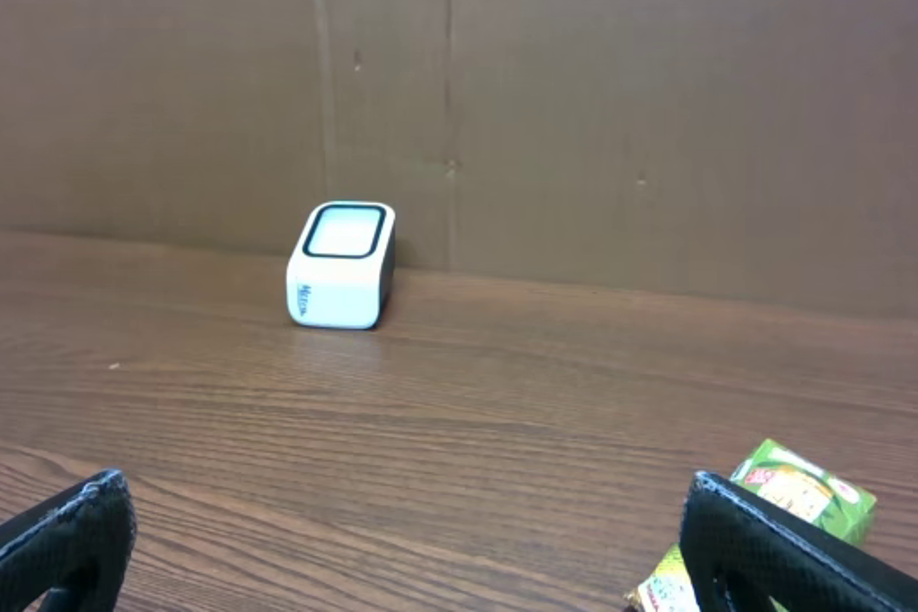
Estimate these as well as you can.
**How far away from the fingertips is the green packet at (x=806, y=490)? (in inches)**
11

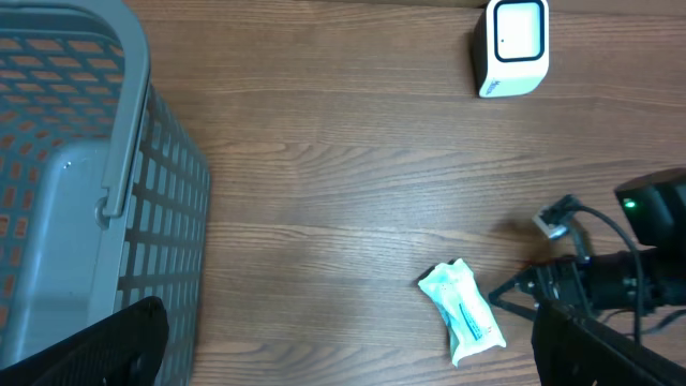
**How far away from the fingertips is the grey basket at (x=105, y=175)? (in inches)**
8

